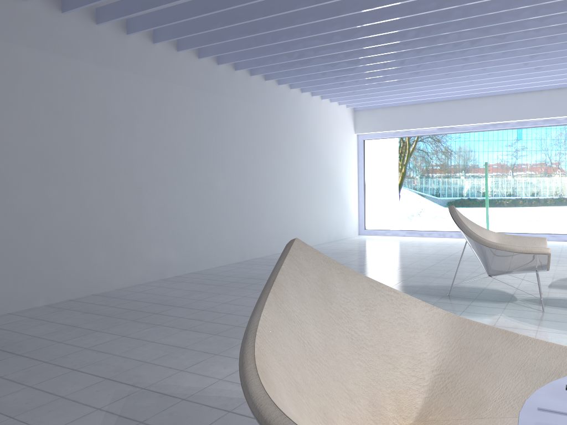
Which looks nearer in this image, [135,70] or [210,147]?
[135,70]

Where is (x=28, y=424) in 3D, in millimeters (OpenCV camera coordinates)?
(-1008, 837, 1941)

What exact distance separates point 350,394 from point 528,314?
2.68 meters

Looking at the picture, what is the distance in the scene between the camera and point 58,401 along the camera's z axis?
215 cm

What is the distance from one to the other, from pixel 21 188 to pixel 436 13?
3.96 m

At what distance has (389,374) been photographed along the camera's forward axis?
1.40m

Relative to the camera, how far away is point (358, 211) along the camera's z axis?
385 inches

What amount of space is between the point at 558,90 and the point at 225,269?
19.7 ft

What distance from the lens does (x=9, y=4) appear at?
3.80 m

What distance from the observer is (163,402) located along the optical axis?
2124 millimetres

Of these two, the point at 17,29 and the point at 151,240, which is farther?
the point at 151,240

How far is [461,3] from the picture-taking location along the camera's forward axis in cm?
416

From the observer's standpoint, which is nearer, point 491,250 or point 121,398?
point 121,398

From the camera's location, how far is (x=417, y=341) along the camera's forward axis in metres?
1.48

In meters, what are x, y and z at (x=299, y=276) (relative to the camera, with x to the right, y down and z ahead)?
(0.05, 0.18, 1.41)

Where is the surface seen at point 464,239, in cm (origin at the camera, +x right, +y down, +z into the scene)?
(314, 48, 854)

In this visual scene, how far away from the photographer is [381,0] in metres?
4.17

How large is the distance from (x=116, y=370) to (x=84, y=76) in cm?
290

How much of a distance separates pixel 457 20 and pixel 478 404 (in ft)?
14.6

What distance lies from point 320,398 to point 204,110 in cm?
495

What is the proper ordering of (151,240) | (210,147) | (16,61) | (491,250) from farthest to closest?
(210,147), (151,240), (16,61), (491,250)

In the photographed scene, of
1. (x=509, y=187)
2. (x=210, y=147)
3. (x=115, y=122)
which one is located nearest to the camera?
(x=115, y=122)

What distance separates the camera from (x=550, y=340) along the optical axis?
9.41ft
